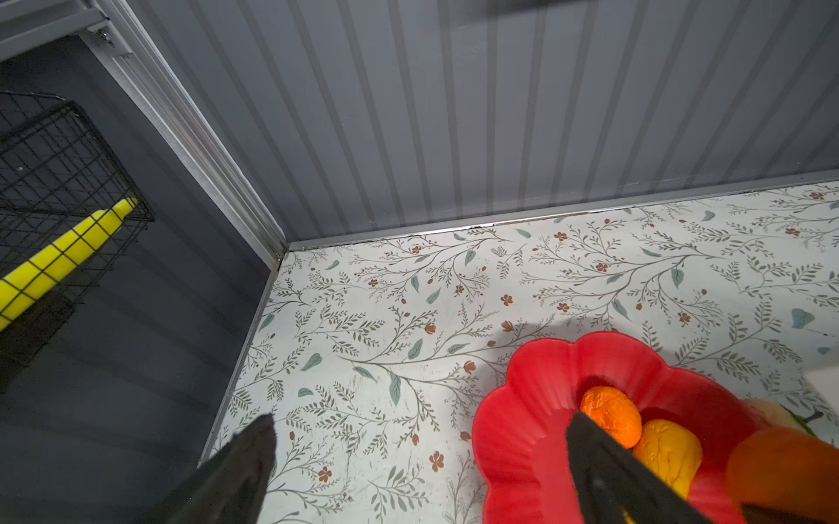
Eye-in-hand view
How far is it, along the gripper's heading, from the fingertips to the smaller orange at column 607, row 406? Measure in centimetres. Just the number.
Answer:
13.1
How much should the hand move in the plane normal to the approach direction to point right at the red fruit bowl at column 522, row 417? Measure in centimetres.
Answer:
right: 11.4, down: 19.6
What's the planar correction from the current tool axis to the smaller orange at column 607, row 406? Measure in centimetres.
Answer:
right: 18.3, down: 15.6
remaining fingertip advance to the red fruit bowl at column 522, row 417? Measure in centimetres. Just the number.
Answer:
15.1
